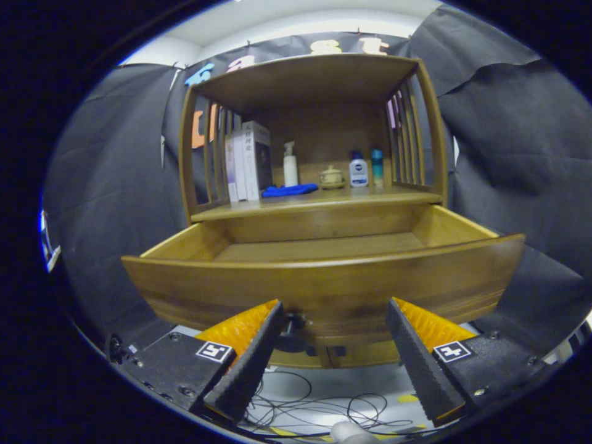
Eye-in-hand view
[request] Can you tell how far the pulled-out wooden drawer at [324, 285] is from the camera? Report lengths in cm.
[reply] It's 14.5 cm away.
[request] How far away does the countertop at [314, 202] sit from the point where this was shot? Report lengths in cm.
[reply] The camera is 36.5 cm from the countertop at [314, 202].
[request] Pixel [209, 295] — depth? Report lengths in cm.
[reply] Close to 17.5 cm.
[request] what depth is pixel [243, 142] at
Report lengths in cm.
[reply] It's about 52.1 cm away.
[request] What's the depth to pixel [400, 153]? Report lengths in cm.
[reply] It's about 48.8 cm away.
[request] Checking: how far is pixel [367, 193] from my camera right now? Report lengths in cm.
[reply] Maybe 43.7 cm.
